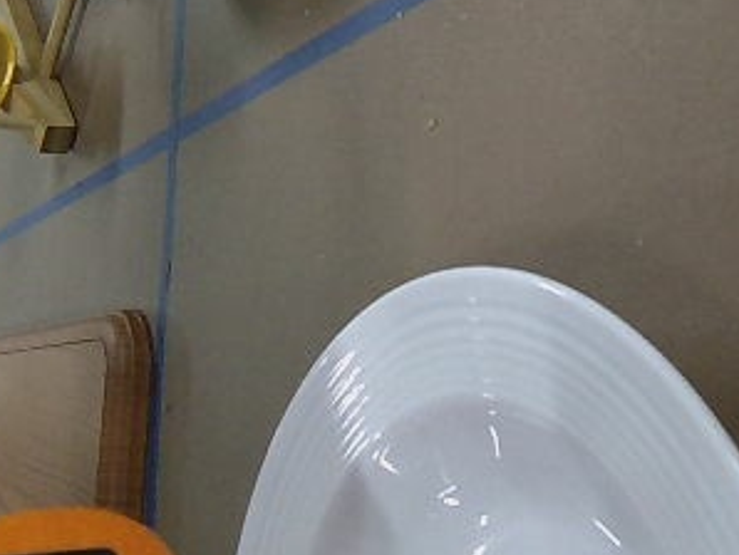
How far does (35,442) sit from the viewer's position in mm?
599

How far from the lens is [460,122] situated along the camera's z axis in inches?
12.96

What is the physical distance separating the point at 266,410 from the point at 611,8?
205mm

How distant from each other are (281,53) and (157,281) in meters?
0.134

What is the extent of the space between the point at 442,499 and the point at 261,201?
0.599ft

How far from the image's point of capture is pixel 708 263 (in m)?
0.241

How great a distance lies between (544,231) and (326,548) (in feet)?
0.342

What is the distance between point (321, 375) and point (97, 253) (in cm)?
31.2

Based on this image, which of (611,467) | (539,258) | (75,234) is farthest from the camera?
(75,234)

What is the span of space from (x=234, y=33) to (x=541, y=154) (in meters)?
0.218

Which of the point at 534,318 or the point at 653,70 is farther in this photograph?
the point at 653,70

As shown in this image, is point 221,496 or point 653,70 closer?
point 653,70

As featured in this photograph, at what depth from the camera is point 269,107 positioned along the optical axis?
0.441 metres

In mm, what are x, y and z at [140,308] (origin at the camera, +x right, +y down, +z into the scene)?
(-102, 14, 535)

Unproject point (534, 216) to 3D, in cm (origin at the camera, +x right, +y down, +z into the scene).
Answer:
(4.3, -1.6, 29.5)

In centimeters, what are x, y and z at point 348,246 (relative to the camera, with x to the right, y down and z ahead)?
(-0.7, -1.0, 37.8)

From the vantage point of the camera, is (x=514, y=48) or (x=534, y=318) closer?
(x=534, y=318)

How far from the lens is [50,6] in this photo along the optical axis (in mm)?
714

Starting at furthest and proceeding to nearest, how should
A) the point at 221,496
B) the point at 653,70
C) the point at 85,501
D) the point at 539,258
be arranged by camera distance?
the point at 85,501, the point at 221,496, the point at 539,258, the point at 653,70

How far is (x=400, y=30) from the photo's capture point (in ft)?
1.191

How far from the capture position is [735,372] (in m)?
0.232

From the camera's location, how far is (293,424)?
12.61 inches

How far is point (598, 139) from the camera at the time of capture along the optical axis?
0.276 m
